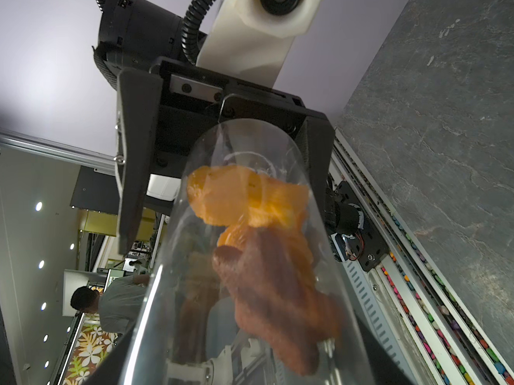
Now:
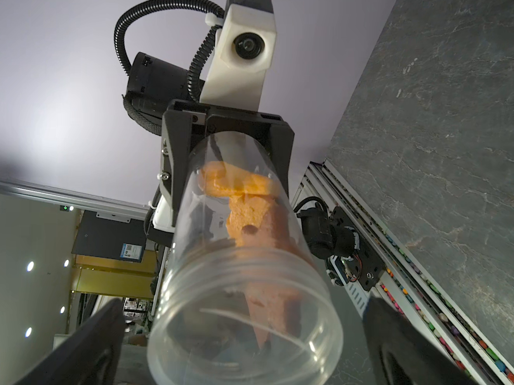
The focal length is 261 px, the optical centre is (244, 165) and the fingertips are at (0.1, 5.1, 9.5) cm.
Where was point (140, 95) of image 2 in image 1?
[117, 48]
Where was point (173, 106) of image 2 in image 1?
[158, 68]
